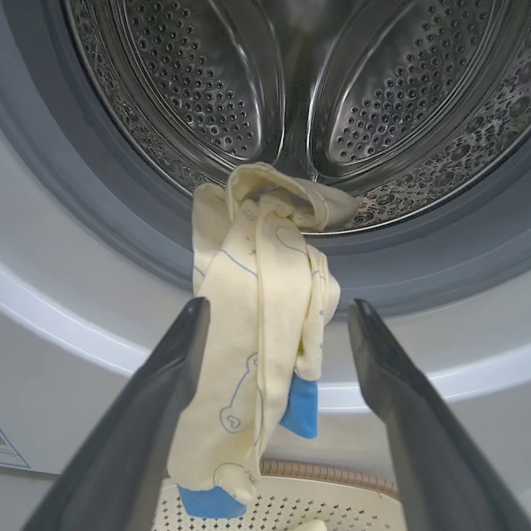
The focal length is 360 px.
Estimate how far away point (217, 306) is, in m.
0.19
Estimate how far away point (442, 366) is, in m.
0.26
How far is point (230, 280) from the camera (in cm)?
18.9
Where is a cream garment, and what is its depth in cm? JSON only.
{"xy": [264, 279], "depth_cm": 19.0}
